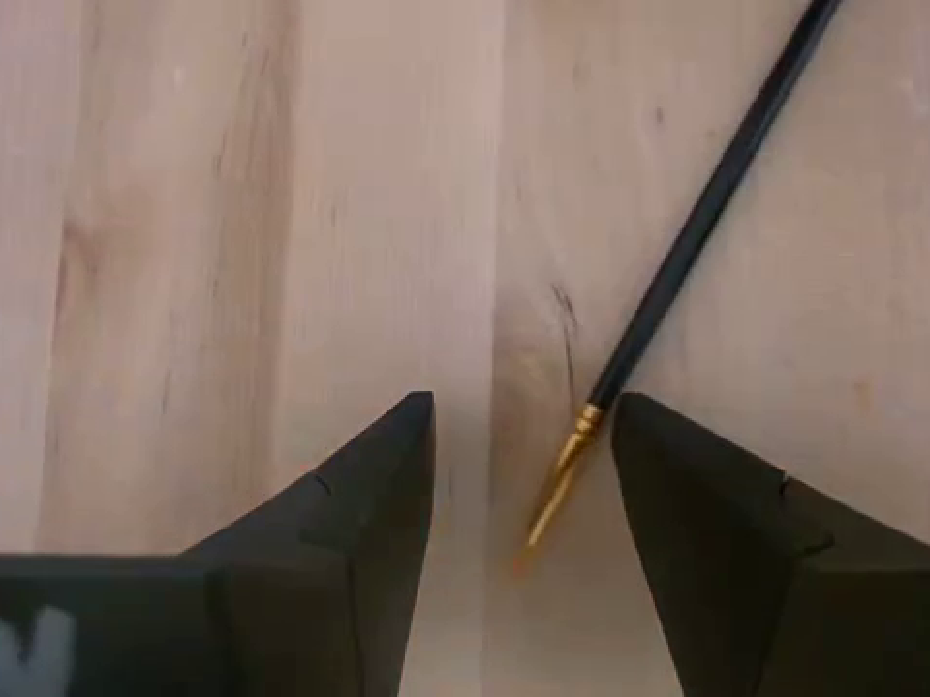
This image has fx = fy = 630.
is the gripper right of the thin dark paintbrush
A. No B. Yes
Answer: A.
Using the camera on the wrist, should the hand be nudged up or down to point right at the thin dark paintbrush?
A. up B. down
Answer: A.
